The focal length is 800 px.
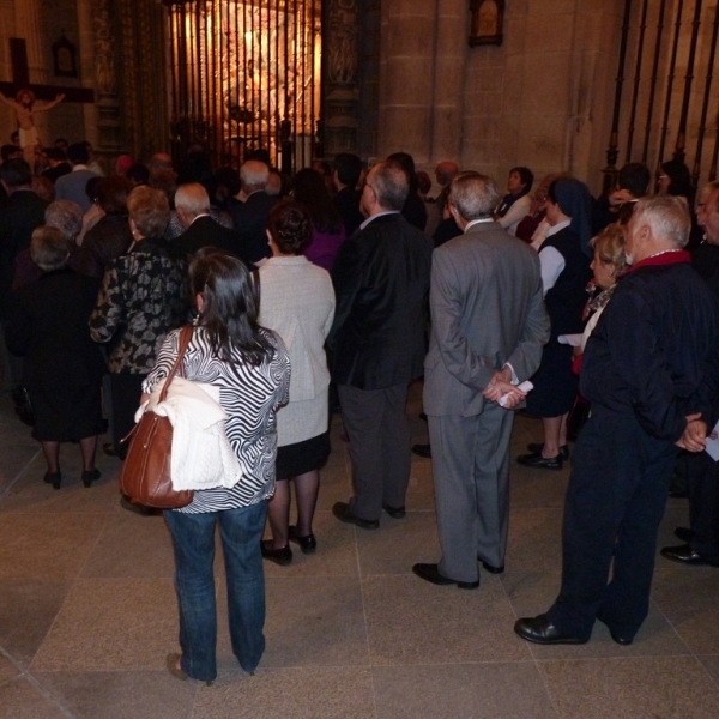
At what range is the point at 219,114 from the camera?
1466 cm

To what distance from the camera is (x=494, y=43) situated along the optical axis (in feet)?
29.4

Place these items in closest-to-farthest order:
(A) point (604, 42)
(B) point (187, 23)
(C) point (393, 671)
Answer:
(C) point (393, 671), (A) point (604, 42), (B) point (187, 23)

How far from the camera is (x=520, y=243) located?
139 inches

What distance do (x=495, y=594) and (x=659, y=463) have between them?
1.13 m

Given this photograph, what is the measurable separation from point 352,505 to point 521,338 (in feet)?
4.73

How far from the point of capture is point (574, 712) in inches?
119

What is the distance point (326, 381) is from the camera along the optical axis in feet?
12.2

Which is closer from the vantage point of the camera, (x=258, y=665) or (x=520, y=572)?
(x=258, y=665)

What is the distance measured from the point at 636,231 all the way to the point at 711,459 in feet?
5.38

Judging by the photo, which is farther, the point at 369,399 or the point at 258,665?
the point at 369,399

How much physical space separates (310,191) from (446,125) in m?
4.80

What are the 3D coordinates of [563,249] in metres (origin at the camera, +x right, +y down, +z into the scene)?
(1.23, -0.66, 4.80)

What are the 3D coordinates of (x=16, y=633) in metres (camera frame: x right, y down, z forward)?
(-1.49, 1.19, 3.46)

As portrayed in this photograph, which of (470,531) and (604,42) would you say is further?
(604,42)

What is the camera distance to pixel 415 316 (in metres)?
4.12

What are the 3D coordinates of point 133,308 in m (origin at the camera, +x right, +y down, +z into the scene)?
(-1.19, -0.27, 4.20)

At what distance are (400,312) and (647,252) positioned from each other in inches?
54.8

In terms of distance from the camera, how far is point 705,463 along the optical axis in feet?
13.4

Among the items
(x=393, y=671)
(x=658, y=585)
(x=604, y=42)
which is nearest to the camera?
(x=393, y=671)

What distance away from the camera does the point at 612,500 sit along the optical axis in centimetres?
310

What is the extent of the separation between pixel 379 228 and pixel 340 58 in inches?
327

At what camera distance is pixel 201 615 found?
9.68ft
